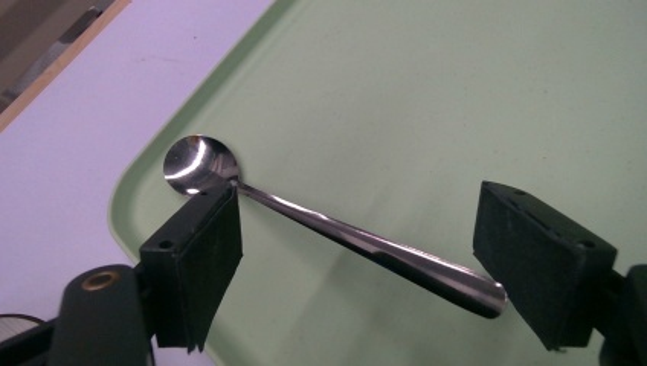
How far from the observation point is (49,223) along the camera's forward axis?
0.733 ft

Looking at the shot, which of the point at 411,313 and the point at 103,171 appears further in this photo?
the point at 103,171

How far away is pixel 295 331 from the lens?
13.7 cm

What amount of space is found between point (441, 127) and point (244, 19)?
178 millimetres

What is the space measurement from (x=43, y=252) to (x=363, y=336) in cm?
21.5

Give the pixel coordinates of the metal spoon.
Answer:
[336,232]

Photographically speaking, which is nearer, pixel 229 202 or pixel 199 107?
pixel 229 202

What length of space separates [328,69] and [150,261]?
0.16 meters

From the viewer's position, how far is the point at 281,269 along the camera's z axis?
0.15m

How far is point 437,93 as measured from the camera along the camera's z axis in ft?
0.53

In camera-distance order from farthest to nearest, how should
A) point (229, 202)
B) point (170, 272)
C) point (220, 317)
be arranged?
point (220, 317) > point (229, 202) > point (170, 272)

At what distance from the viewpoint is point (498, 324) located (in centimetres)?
11.5

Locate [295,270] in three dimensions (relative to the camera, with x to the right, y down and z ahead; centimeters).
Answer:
(-1.3, 3.9, 14.8)

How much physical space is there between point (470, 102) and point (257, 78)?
0.13 m

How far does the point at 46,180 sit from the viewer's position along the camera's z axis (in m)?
0.25

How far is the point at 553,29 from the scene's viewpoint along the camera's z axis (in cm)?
15.6

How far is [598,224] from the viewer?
11.7 centimetres

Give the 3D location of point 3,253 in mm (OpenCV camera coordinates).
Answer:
(-220, 49, 226)
